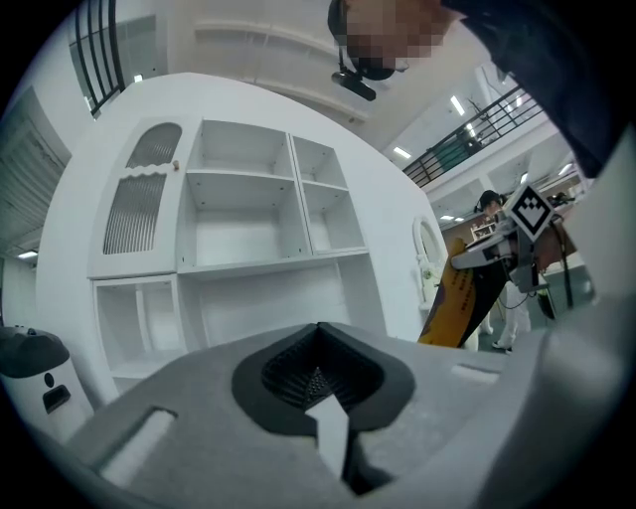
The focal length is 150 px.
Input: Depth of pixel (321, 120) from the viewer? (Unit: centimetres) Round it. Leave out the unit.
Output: 123
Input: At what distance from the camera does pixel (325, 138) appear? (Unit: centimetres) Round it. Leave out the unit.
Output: 113
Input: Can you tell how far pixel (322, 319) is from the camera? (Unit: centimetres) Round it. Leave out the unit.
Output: 75
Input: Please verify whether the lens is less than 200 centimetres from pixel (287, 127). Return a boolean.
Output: True
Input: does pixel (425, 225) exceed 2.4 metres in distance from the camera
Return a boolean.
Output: False
